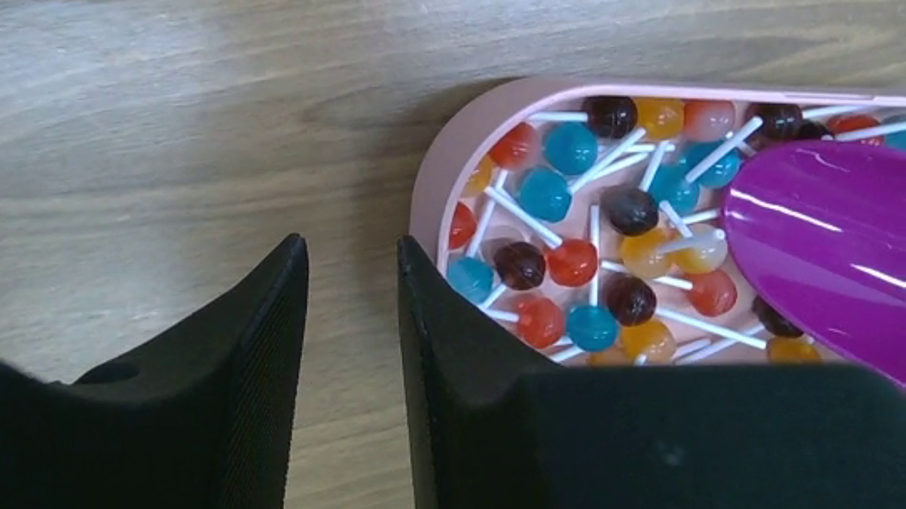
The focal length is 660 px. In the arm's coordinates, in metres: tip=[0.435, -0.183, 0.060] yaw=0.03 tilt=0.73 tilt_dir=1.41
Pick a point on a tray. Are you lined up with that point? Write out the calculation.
Tray: at (426, 196)
Going straight down, the gripper lands at: (331, 211)
Error right in the image ≈ 0.024 m
Error up in the image ≈ 0.006 m
Image right, in the arm's axes = (cos(yaw), sin(yaw)) = (cos(0.03), sin(0.03)) = (1.000, 0.030)
Image up, in the arm's axes = (-sin(yaw), cos(yaw)) = (-0.030, 1.000)
Move = error right · image right + error up · image up = 0.024 · (1.000, 0.030) + 0.006 · (-0.030, 1.000) = (0.024, 0.007) m
Goal = tip + move = (0.435, -0.183) + (0.024, 0.007) = (0.459, -0.176) m
Length of the move = √(0.024² + 0.007²) = 0.025 m
Lined up (within 0.02 m)? 0.025 ≥ 0.02, so no
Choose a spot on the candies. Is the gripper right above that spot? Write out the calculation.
Candies: at (571, 151)
Going straight down, the gripper lands at: (331, 211)
Error right in the image ≈ 0.065 m
Error up in the image ≈ 0.017 m
Image right, in the arm's axes = (cos(yaw), sin(yaw)) = (cos(0.03), sin(0.03)) = (1.000, 0.030)
Image up, in the arm's axes = (-sin(yaw), cos(yaw)) = (-0.030, 1.000)
Move = error right · image right + error up · image up = 0.065 · (1.000, 0.030) + 0.017 · (-0.030, 1.000) = (0.064, 0.019) m
Goal = tip + move = (0.435, -0.183) + (0.064, 0.019) = (0.499, -0.164) m
Length of the move = √(0.064² + 0.019²) = 0.067 m
Lined up (within 0.02 m)? 0.067 ≥ 0.02, so no
